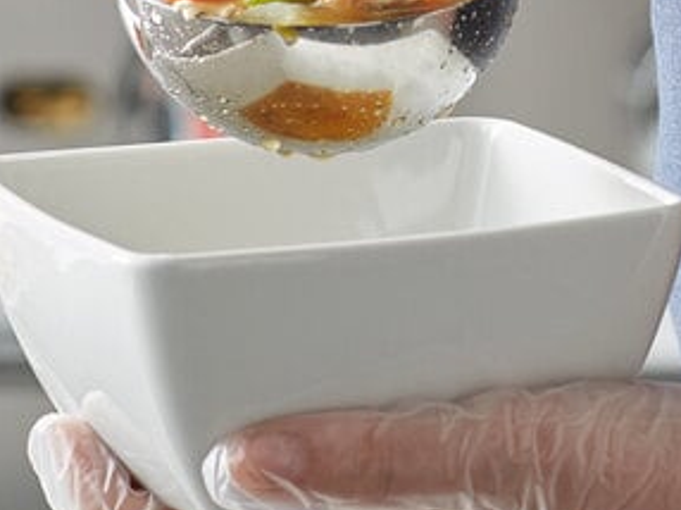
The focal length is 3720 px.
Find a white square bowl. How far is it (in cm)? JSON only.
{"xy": [315, 282], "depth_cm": 72.7}
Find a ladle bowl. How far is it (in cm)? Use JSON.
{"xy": [313, 58], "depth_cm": 76.3}
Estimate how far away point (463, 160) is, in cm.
84.7
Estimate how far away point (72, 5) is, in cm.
119.1
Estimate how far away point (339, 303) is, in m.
0.730
